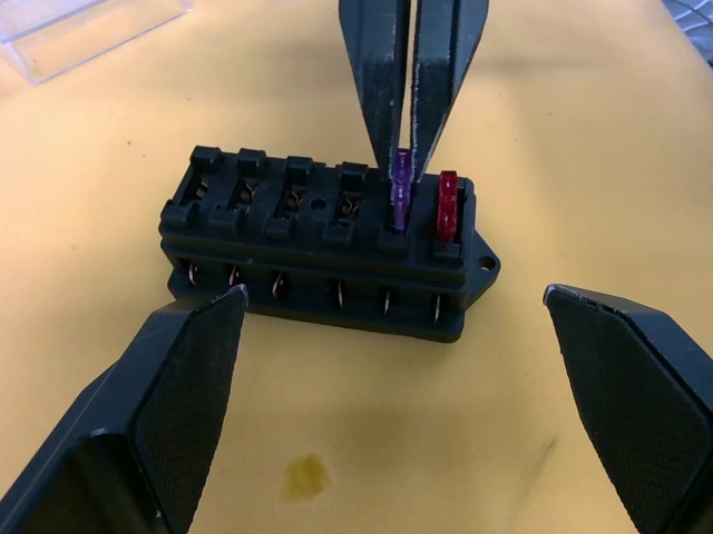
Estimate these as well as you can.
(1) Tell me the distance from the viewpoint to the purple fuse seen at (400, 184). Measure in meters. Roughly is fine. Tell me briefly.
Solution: I'd estimate 0.11 meters.
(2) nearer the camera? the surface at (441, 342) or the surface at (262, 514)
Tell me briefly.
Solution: The surface at (262, 514), it seems.
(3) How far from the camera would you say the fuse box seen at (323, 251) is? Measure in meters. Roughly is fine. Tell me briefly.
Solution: 0.12 meters.
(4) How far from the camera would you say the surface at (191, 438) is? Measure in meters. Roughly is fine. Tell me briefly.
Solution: Looks like 0.07 meters.
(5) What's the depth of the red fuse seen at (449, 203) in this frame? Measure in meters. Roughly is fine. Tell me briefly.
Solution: Somewhere near 0.12 meters.
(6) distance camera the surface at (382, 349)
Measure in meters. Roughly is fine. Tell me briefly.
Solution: Somewhere near 0.13 meters.
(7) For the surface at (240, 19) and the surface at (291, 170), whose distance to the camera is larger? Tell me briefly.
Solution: The surface at (240, 19) is the farther one.
